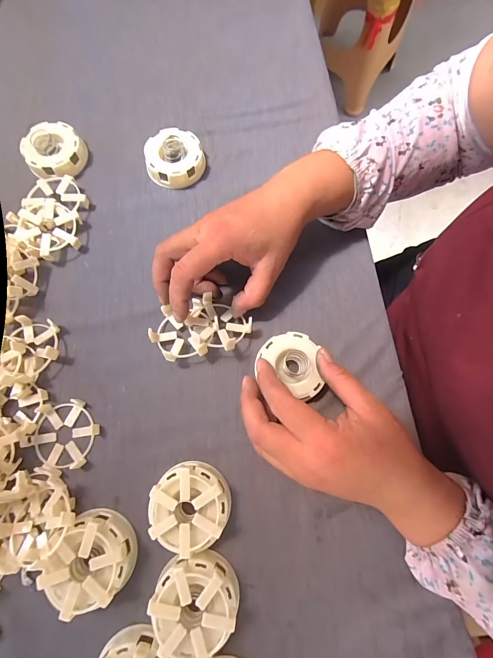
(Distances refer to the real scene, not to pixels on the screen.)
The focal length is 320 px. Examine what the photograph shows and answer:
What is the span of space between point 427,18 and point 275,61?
48.48 inches

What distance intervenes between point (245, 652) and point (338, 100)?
4.992 feet

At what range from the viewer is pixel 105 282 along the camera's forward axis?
0.335m

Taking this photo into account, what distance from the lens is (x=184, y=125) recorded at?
388 mm

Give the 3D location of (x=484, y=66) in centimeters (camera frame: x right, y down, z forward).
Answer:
(19.5, -21.6, 26.3)

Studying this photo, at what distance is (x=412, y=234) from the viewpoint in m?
1.099

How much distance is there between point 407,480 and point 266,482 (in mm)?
116

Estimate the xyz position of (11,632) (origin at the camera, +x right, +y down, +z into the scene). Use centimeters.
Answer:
(-18.8, 24.3, 25.7)

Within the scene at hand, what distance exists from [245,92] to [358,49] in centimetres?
98.0

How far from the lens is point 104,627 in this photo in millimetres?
257

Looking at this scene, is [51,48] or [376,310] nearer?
[376,310]

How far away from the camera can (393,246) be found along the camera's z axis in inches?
44.37

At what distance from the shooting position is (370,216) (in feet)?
1.066

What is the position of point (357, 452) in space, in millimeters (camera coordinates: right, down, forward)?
(78, 87, 225)

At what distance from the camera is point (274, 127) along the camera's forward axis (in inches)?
15.34

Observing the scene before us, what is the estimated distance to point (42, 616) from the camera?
0.257 m

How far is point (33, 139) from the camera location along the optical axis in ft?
1.147

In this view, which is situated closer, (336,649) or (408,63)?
(336,649)

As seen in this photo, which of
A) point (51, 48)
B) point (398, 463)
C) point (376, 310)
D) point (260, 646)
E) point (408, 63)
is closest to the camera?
point (398, 463)

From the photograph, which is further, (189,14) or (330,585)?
(189,14)

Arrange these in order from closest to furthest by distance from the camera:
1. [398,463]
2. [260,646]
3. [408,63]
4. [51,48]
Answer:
1. [398,463]
2. [260,646]
3. [51,48]
4. [408,63]

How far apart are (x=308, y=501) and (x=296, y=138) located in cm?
39.3

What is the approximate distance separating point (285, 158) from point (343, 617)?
1.473 feet
